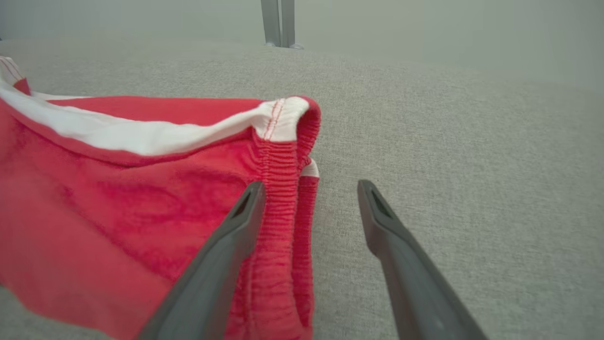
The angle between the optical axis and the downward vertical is 39 degrees.
